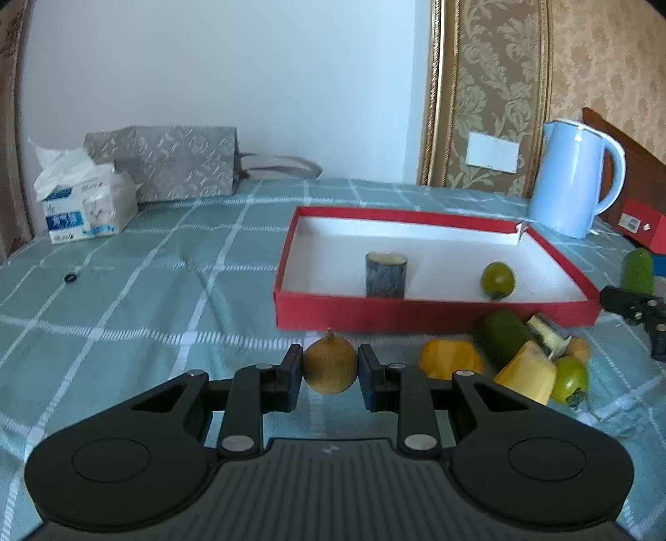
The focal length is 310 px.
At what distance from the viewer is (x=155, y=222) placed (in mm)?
392

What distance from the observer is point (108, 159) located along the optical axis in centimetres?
39.1

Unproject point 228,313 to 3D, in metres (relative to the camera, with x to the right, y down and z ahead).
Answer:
(-0.080, 0.028, 0.234)

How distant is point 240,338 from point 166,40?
81.2cm

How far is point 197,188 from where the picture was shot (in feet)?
1.506

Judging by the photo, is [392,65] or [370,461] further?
[392,65]

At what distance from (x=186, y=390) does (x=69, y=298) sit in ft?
0.855

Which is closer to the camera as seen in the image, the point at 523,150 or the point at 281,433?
the point at 281,433

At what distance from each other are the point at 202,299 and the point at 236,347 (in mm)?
68

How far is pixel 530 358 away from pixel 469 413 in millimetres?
97

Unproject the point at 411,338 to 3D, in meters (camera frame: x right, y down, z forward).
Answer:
(0.060, 0.046, 0.224)

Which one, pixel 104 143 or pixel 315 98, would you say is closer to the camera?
pixel 104 143

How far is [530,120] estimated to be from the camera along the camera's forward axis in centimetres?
66.4

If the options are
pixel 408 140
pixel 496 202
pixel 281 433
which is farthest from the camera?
pixel 408 140

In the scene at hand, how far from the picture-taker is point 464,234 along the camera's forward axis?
1.247 feet

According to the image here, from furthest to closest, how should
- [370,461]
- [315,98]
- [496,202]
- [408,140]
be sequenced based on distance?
[408,140], [315,98], [496,202], [370,461]

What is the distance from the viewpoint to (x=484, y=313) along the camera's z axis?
0.213 meters

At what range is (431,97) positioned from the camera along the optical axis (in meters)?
0.619

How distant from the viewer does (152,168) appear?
433 mm

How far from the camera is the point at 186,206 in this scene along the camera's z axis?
45.0cm

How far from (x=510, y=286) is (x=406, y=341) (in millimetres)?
126

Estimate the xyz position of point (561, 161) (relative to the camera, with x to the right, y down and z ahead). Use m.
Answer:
(0.456, -0.229, 0.460)

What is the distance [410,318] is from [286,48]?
729mm
